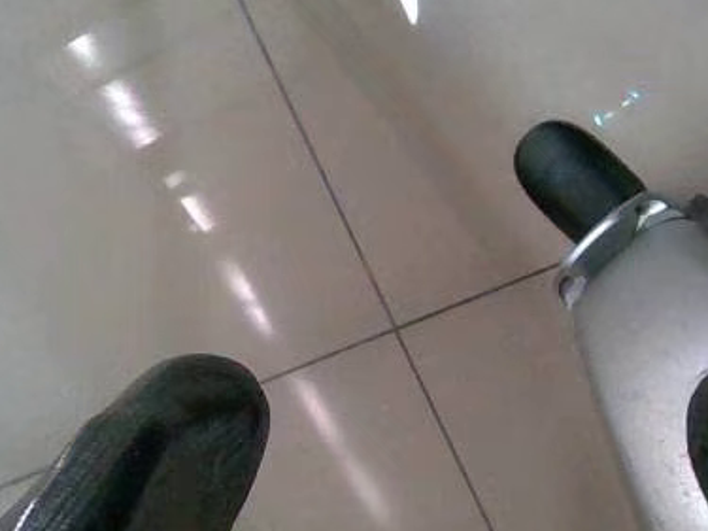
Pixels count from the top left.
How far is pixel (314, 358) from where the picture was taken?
I'd say 73.4 centimetres.

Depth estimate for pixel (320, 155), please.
68.4 centimetres or so.

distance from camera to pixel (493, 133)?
It's roughly 64.7 centimetres from the lens.

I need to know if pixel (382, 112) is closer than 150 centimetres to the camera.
Yes

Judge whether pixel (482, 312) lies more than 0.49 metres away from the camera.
Yes

